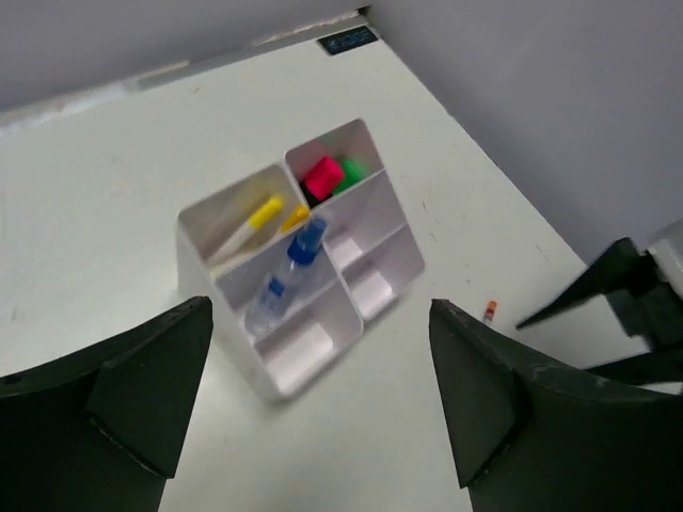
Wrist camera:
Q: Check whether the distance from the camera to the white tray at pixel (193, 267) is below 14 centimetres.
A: no
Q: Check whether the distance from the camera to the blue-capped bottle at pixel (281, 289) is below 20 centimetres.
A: no
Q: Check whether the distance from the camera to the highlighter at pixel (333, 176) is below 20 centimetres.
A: no
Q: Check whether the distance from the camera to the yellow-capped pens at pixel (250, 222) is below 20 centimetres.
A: no
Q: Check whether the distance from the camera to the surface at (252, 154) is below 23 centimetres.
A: no
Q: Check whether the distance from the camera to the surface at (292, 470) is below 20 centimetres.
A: no
